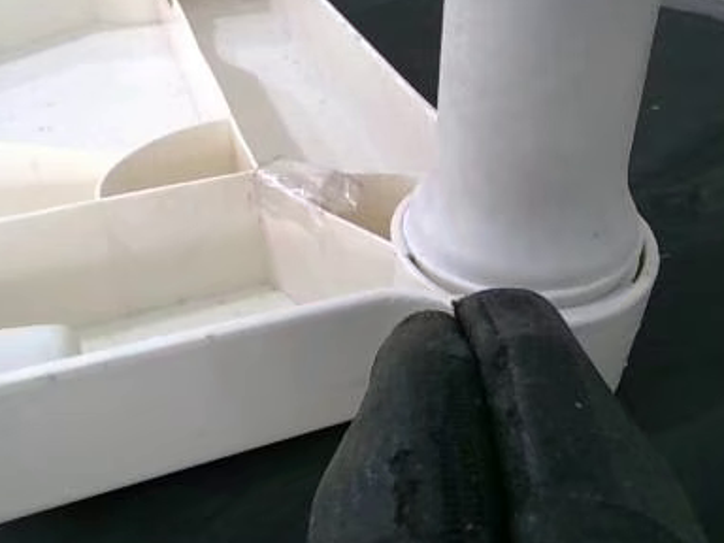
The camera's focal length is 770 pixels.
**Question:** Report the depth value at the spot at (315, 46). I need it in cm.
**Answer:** 31.1 cm

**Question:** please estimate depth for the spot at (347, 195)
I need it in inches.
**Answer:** 7.2 in

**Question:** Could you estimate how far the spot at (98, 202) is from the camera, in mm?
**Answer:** 178 mm

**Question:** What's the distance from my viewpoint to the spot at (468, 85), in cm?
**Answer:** 13.4 cm

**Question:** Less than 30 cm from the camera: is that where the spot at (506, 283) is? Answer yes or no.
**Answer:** Yes

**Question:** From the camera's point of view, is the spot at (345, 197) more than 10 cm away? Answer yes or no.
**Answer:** Yes

